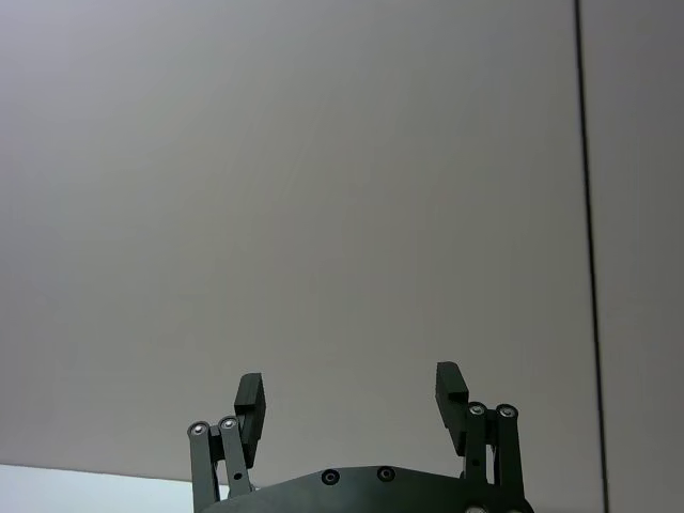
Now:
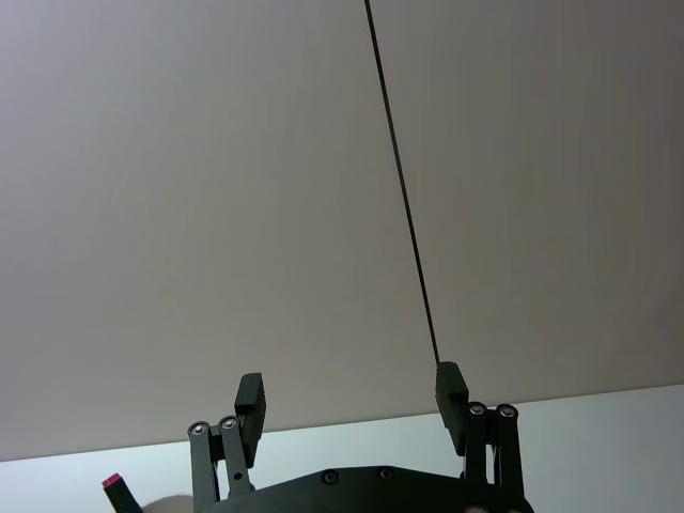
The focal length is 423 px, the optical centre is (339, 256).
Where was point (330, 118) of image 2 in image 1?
[504, 128]
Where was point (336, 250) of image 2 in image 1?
[485, 292]
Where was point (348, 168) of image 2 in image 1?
[518, 192]
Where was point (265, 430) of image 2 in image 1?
hidden
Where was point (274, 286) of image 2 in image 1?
[399, 327]
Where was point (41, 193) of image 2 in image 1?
[155, 195]
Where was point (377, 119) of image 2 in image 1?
[567, 132]
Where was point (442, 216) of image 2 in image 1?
[642, 264]
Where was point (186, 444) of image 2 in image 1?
hidden
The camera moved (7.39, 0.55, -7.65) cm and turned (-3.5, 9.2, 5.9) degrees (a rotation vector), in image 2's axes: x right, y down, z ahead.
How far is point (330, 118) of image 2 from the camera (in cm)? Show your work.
In image 1: (504, 128)
Lens distortion: small
With the camera's turn undone = (504, 128) rotated by (3.5, -9.2, -5.9) degrees = (418, 93)
Shift in x = 418 − 330 = 88 px
Pixels from centre = 418 − 339 = 79 px
Depth = (focal length × move right − pixels from centre × move ahead) ÷ shift = (423 × 7.39 − 79 × (-7.65)) ÷ 88 = (3125.97 − (-604.35)) ÷ 88 = 3730.32 ÷ 88 = 42.4 cm
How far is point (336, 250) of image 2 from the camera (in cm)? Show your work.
In image 1: (485, 292)
Lens distortion: small
With the camera's turn undone = (485, 292) rotated by (3.5, -9.2, -5.9) degrees = (414, 254)
Shift in x = 414 − 336 = 78 px
Pixels from centre = 414 − 339 = 75 px
Depth = (focal length × move right − pixels from centre × move ahead) ÷ shift = (423 × 7.39 − 75 × (-7.65)) ÷ 78 = (3125.97 − (-573.75)) ÷ 78 = 3699.72 ÷ 78 = 47.4 cm
